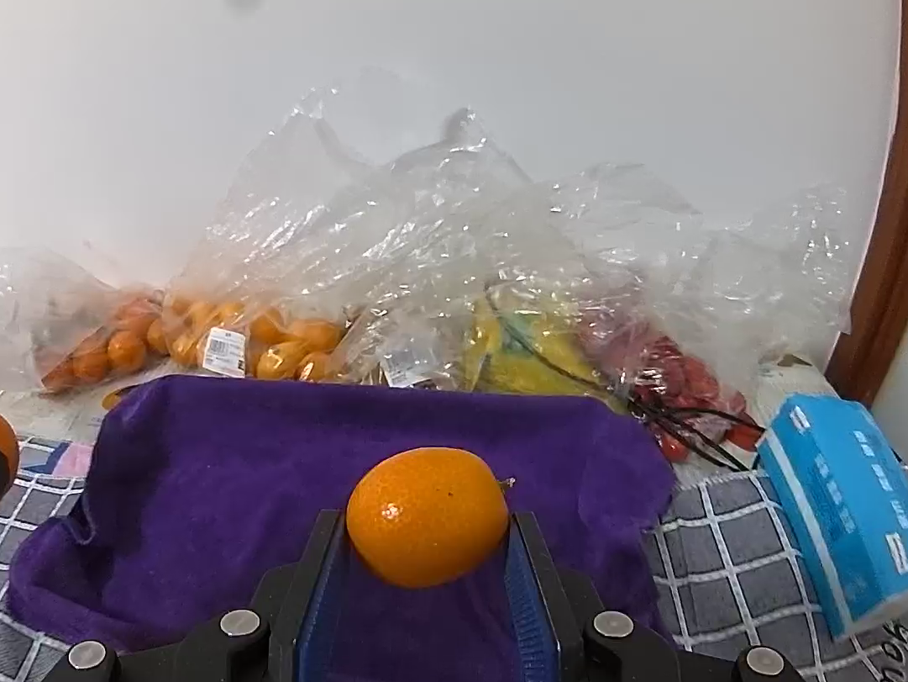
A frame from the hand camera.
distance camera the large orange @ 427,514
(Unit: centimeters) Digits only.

10.6

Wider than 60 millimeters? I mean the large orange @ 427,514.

no

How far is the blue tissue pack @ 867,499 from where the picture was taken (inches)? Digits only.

8.6

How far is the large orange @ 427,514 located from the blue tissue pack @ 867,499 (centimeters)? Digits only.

28.4

